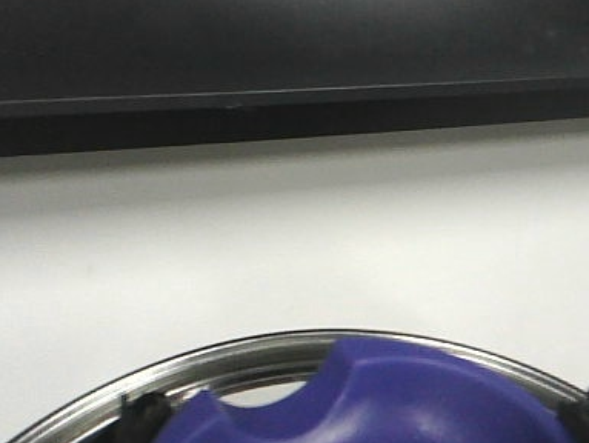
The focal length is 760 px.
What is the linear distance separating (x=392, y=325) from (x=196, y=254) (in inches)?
5.11

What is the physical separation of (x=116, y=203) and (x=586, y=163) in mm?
280

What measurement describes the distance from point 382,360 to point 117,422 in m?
0.040

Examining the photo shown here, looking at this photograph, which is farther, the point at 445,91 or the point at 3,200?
the point at 3,200

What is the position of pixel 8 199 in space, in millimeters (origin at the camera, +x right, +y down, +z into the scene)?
(-130, -10, 364)

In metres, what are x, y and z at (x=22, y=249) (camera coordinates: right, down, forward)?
(-0.127, 0.014, 0.373)

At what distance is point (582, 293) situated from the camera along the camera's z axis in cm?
48.7

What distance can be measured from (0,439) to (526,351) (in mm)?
314

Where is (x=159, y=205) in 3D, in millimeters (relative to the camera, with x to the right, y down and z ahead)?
(-67, -8, 386)

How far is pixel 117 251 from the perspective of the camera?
387 millimetres

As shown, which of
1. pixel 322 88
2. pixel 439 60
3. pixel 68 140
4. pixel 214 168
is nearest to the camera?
pixel 68 140

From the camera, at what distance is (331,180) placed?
41.1 centimetres

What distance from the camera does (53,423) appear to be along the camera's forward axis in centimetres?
16.2

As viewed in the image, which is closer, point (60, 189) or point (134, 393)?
point (134, 393)

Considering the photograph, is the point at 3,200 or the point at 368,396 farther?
the point at 3,200

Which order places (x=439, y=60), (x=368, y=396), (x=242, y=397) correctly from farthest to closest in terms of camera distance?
(x=439, y=60), (x=242, y=397), (x=368, y=396)

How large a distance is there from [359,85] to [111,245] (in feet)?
0.484

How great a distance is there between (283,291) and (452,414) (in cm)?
31.3

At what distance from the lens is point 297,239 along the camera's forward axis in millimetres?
415

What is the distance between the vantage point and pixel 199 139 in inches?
12.51

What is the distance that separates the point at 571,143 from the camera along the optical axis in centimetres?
45.0

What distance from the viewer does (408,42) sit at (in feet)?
1.133

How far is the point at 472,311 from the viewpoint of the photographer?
18.35 inches
